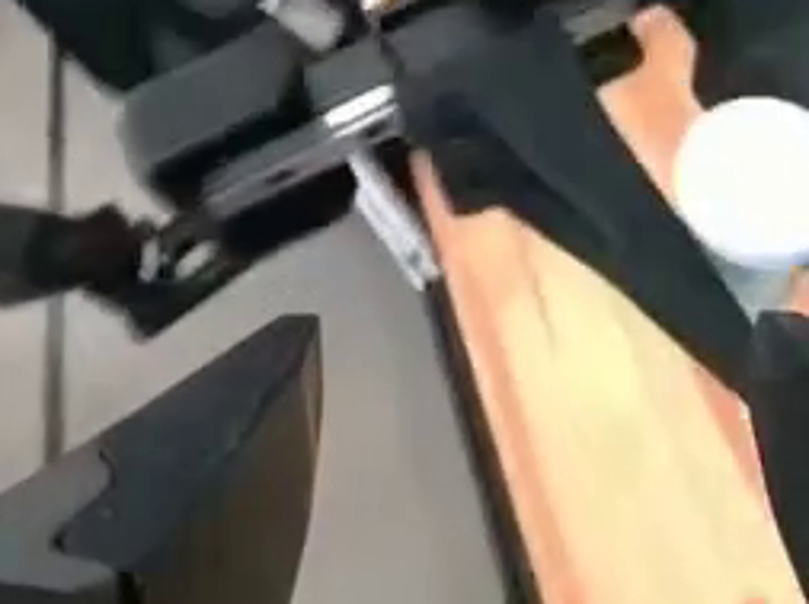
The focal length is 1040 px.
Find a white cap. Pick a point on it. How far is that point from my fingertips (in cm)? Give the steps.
Where the fingertips would meet: at (543, 359), depth ≈ 10.9 cm
White cap: at (762, 186), depth ≈ 15.7 cm
Ahead = object depth - fingertip depth = 15.7 - 10.9 = 4.8 cm
Right of the fingertips ≈ 3.8 cm
Down from the fingertips ≈ -1.8 cm
Total distance = sqrt(ahead^2 + right^2 + down^2) = sqrt(4.8^2 + 3.8^2 + (-1.8)^2) = 6.4 cm
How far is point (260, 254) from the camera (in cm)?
22.9
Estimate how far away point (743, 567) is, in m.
0.501
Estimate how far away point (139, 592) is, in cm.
5.8
